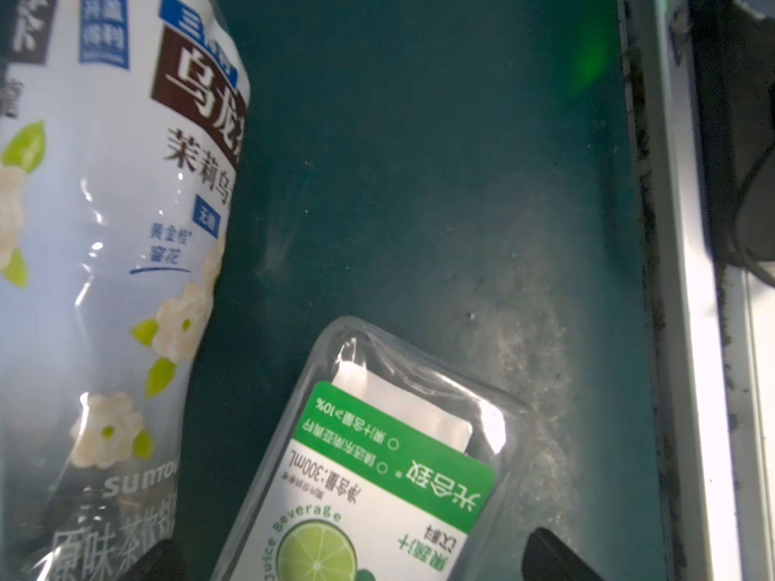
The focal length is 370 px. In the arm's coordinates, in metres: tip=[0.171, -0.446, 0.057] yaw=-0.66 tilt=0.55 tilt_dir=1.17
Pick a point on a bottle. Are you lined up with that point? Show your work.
Bottle: at (108, 187)
Where the gripper would land: (346, 537)
Gap right in the image ≈ -0.058 m
Gap up in the image ≈ 0.088 m
Image right, in the arm's axes = (cos(yaw), sin(yaw)) = (cos(-0.66), sin(-0.66)) = (0.790, -0.613)
Image up, in the arm's axes = (-sin(yaw), cos(yaw)) = (0.613, 0.790)
Move = gap right × image right + gap up × image up = -0.058 × (0.790, -0.613) + 0.088 × (0.613, 0.790) = (0.008, 0.105) m
Target = tip + move = (0.171, -0.446) + (0.008, 0.105) = (0.179, -0.341) m
Length of the move = √(0.008² + 0.105²) = 0.105 m
Lined up (within 0.02 m)? 0.105 ≥ 0.02, so no
